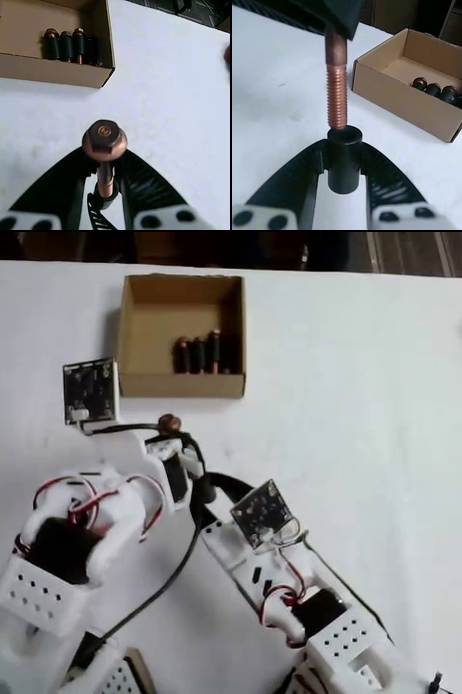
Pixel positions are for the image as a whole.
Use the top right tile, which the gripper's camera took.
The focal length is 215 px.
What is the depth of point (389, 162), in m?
0.12
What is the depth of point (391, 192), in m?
0.09
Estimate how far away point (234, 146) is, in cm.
23.6
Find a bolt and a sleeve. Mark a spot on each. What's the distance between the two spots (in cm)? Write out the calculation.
Bolt: at (337, 95), depth ≈ 10.8 cm
Sleeve: at (345, 153), depth ≈ 12.3 cm
Difference across the image ≈ 3.2 cm
Depth difference = 12.3 − 10.8 = 1.5 cm
Straight-line distance = √(difference across the image² + depth difference²) = √(3.2² + 1.5²) = 3.5 cm
